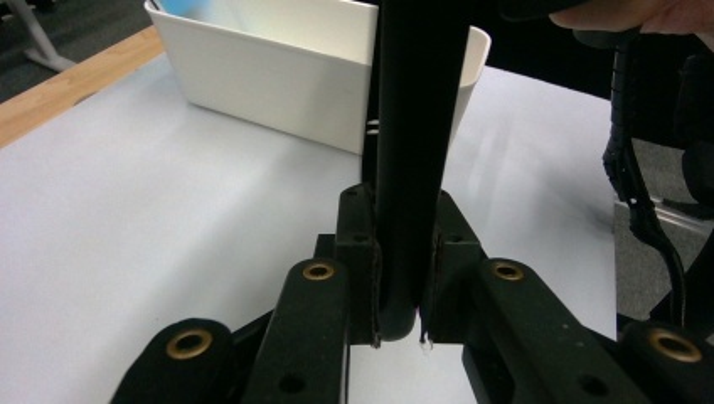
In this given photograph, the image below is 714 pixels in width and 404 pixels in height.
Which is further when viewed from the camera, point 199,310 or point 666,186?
point 666,186

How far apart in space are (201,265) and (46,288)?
0.097m

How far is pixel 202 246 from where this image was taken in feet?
0.864

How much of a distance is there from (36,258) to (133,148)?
116 millimetres

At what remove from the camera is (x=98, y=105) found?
1.181 ft

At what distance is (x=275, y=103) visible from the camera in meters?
0.317

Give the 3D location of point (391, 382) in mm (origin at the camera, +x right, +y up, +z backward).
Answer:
(20, -105, -212)

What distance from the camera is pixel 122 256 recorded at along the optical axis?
254 millimetres

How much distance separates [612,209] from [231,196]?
322mm

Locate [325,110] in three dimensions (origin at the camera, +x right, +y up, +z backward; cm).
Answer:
(-2.6, 7.6, -30.1)

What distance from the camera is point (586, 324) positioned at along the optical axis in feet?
0.801

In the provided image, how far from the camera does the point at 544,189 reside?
32.2 centimetres

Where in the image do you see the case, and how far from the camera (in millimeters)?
(416, 169), 70 millimeters

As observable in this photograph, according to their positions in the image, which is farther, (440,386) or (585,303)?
(585,303)

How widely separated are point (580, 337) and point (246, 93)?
318 mm

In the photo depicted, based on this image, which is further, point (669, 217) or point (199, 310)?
point (669, 217)

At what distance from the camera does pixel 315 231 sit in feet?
0.911

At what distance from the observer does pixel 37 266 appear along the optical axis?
24.6 cm
